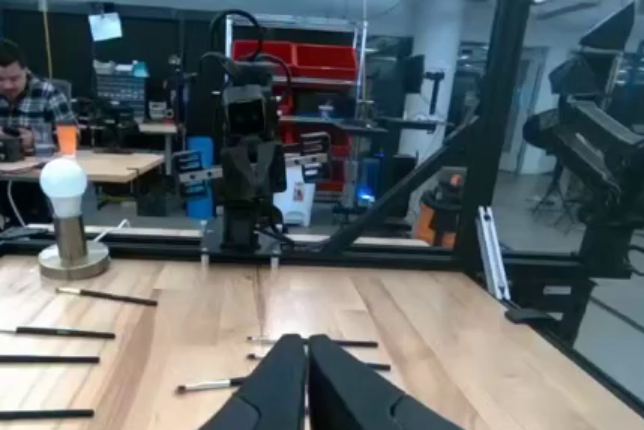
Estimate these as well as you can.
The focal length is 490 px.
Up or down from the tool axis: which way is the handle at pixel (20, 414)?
It's down in the gripper's frame.

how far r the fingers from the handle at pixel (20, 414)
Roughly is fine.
35 cm in a straight line.

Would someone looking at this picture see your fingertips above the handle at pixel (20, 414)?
Yes.

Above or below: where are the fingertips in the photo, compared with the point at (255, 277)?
In the photo, the fingertips are below the point at (255, 277).

